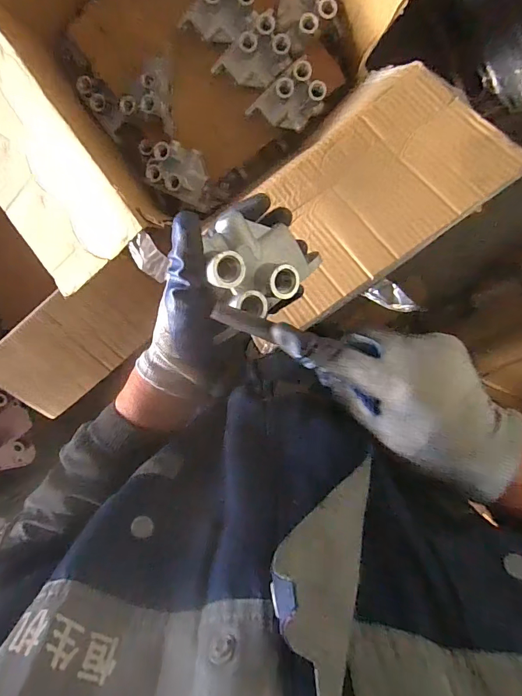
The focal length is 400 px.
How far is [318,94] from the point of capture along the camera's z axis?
0.615 meters

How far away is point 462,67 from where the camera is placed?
1155 millimetres

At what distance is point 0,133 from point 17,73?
0.087m

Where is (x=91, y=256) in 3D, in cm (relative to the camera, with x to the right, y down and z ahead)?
(-25.3, -13.7, 58.2)

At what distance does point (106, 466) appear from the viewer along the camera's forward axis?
1.094 ft

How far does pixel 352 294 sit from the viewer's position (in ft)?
1.590

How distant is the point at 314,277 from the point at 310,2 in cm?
42.2

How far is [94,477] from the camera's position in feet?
1.086

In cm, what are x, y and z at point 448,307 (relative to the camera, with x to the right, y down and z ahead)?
(57.4, -12.8, 129.1)

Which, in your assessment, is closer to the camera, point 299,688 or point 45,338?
point 299,688

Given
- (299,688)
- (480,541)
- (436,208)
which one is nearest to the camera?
(299,688)

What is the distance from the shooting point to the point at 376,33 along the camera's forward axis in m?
0.533

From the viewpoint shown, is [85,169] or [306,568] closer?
[306,568]

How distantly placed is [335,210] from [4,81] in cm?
47.8

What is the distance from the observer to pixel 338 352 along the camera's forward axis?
28.8 centimetres

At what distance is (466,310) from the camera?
1.261 meters

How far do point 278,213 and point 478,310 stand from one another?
3.611 feet

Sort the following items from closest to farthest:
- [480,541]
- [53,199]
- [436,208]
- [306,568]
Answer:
1. [306,568]
2. [480,541]
3. [436,208]
4. [53,199]

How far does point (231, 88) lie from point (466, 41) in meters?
0.861

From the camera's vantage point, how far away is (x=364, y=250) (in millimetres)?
499

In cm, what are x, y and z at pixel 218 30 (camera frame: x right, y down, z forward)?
(-6.7, -48.9, 60.6)

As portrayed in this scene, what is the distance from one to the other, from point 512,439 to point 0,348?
853 millimetres
